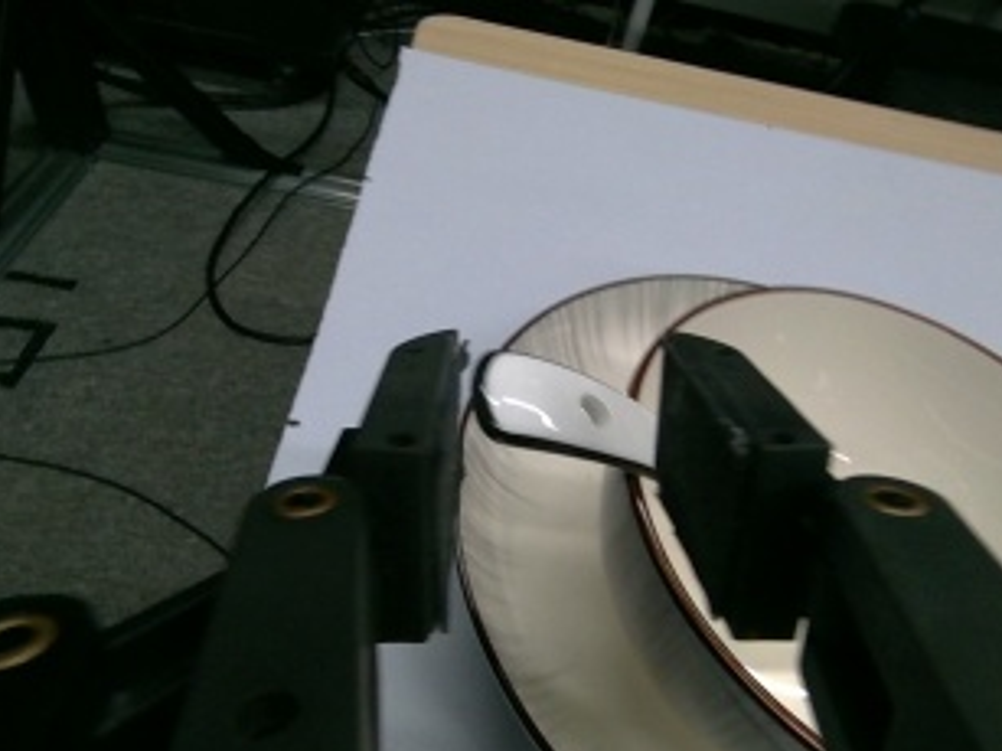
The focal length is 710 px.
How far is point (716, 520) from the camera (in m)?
0.084
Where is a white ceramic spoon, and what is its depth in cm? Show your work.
Position in the image: (566, 419)
Opposite edges: (559, 452), (578, 372)
Span in pixels = sqrt((578 - 559)^2 + (452 - 372)^2) = 82 px
True span: about 1.4 cm
Depth = focal length * true span / span in pixels = 710 * 1.4 / 82 = 12.1 cm
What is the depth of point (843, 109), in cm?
45.8
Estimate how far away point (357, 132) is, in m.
1.462
